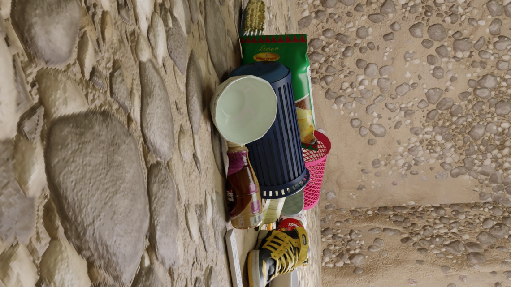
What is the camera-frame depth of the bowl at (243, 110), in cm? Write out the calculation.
Opposite edges: (245, 75), (244, 144)
Real size parallel to the image plane ≈ 11.8 cm
Size in pixels = sqrt((245 - 244)^2 + (144 - 75)^2) = 69 px
Focal length ≈ 410 px
Depth = focal length * real size / size in pixels = 410 * 11.8 / 69 = 70.1 cm
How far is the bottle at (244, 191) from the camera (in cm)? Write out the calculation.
Opposite edges: (233, 143), (247, 229)
Real size parallel to the image plane ≈ 15.5 cm
Size in pixels = sqrt((247 - 233)^2 + (229 - 143)^2) = 87 px
Depth = focal length * real size / size in pixels = 410 * 15.5 / 87 = 73.0 cm
